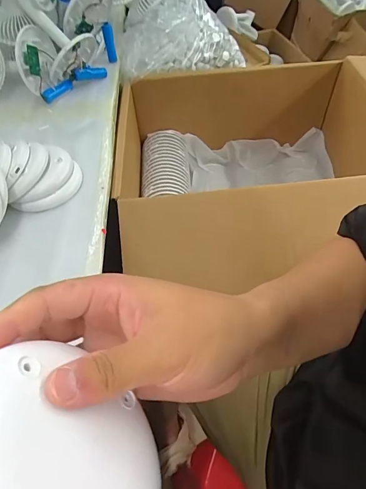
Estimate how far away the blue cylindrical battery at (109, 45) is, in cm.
71.1
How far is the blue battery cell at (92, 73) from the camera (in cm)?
67.4
